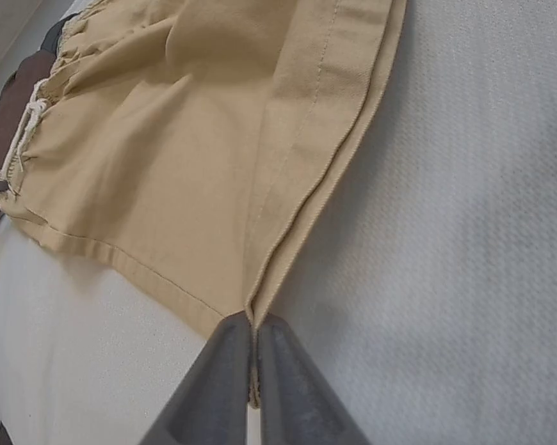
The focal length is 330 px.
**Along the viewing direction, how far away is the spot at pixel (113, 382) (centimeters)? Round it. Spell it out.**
seventeen centimetres

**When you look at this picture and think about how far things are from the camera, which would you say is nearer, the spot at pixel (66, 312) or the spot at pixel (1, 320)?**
the spot at pixel (66, 312)

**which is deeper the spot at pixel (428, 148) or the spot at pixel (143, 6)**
the spot at pixel (143, 6)

